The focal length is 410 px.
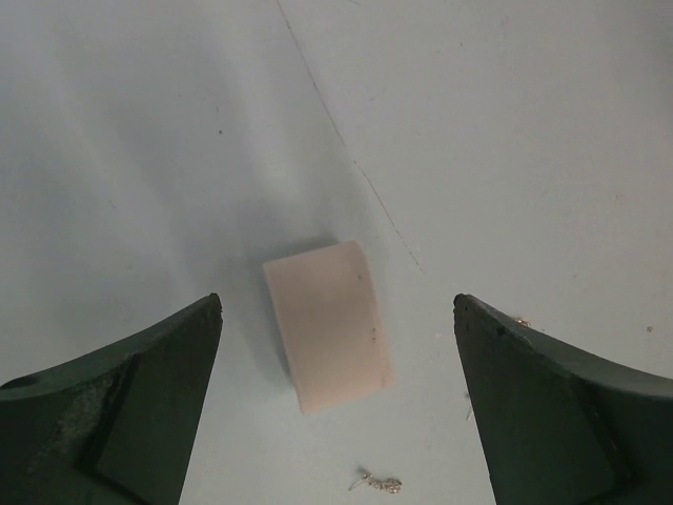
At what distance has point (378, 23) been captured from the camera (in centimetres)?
20.0

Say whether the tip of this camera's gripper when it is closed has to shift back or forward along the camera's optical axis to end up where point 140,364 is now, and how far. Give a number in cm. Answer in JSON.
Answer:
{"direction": "back", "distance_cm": 6.0}

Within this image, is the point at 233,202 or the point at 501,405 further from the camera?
the point at 233,202

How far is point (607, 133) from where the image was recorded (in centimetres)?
23.5

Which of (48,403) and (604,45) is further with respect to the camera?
(604,45)

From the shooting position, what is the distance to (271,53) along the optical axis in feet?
0.63

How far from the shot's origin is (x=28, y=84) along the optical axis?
0.17 metres

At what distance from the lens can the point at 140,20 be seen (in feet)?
0.58

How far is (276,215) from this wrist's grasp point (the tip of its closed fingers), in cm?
6.8

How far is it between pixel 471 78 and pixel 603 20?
0.09 meters

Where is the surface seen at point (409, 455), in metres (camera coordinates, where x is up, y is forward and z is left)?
(-0.110, 0.226, -0.038)

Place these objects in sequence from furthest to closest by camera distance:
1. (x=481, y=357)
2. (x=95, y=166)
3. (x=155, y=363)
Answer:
(x=95, y=166), (x=481, y=357), (x=155, y=363)

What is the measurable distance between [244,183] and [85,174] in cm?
6.8

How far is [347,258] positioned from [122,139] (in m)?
0.11

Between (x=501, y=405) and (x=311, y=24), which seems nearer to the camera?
(x=501, y=405)

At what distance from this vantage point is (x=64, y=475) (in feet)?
0.22

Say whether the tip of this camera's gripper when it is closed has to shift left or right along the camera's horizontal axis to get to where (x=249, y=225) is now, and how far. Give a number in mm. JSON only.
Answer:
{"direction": "left", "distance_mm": 41}

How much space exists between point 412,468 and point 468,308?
0.14 metres

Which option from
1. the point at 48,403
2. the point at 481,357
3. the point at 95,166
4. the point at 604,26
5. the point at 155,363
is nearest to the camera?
the point at 48,403

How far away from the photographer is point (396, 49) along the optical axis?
0.20 m

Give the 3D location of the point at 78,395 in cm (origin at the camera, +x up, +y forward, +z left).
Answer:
(-2.4, 6.9, 4.5)

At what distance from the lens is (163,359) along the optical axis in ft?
0.33

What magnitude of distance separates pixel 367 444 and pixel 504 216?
144 millimetres

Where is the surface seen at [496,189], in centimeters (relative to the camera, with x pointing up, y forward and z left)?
(3.6, 22.3, -8.5)

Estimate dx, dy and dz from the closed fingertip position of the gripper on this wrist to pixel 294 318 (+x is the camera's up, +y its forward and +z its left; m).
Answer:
(-0.010, 0.035, 0.018)

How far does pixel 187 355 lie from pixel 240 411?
0.323ft

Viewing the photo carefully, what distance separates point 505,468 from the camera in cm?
10.4
